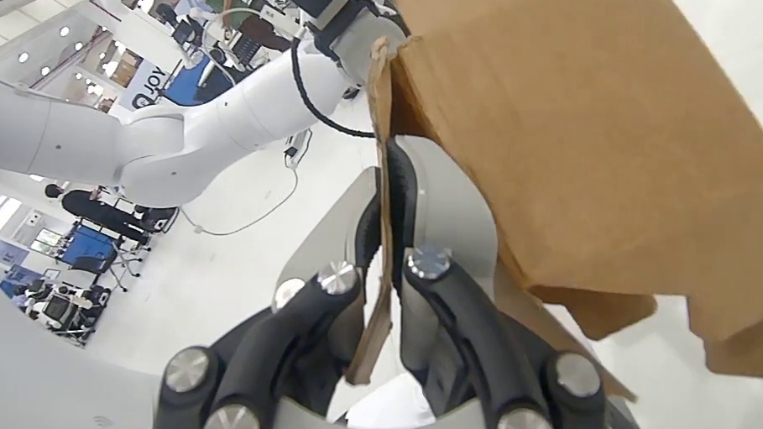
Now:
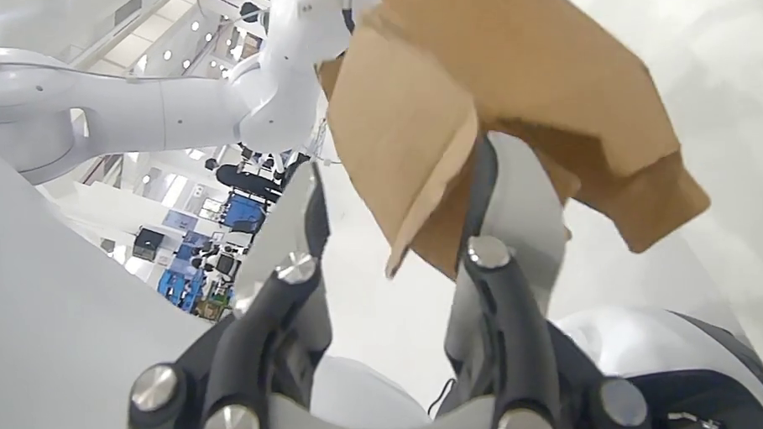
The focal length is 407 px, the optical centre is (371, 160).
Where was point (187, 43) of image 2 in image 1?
[51, 48]
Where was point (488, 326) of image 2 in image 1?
on the gripper
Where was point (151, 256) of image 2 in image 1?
out of view
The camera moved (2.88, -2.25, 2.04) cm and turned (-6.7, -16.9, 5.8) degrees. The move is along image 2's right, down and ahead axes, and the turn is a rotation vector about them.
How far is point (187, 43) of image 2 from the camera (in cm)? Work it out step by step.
Same point in image 1: (51, 48)
Lens distortion: too large to triangulate
Depth by eye ~ 633.8 cm
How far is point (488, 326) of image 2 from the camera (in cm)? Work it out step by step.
Same point in image 1: it moves with the camera, so can't triangulate
Depth by eye ~ 7.3 cm
